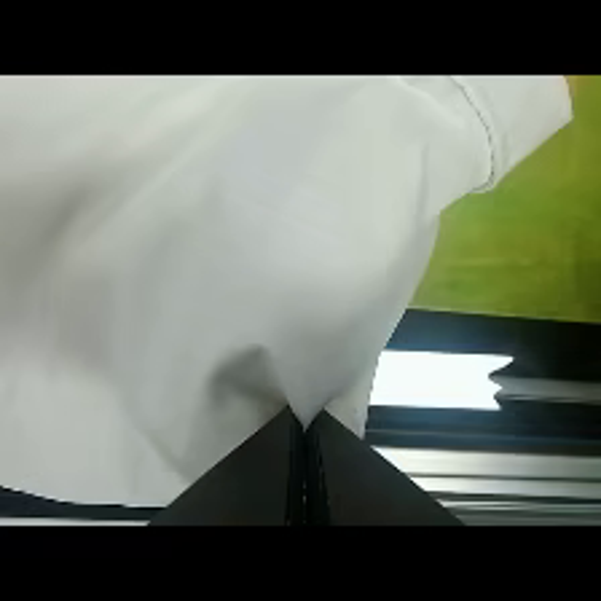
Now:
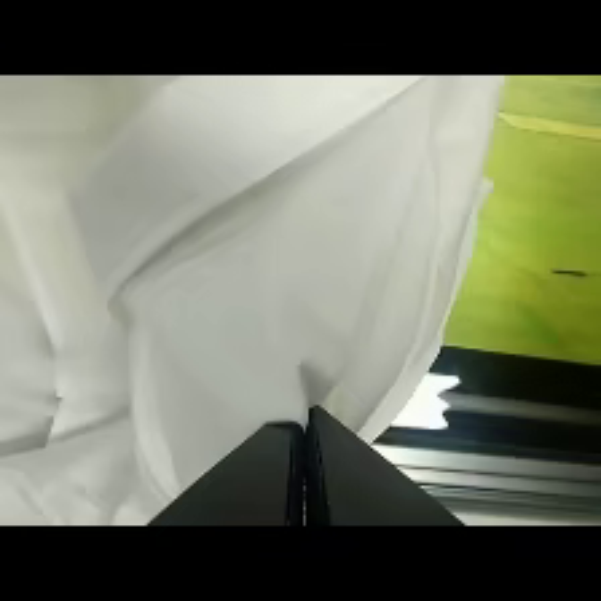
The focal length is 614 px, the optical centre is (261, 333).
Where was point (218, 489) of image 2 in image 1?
on the gripper
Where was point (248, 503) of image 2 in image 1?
on the gripper
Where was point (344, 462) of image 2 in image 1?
on the gripper
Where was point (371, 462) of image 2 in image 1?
on the gripper
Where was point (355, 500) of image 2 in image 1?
on the gripper
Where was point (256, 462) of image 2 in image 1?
on the gripper
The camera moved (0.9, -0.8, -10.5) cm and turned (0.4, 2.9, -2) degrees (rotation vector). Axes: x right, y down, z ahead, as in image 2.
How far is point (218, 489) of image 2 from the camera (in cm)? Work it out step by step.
In image 1: it moves with the camera, so can't triangulate
Estimated depth ≈ 11.2 cm
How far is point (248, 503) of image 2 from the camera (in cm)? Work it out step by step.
In image 1: it moves with the camera, so can't triangulate
Estimated depth ≈ 10.6 cm
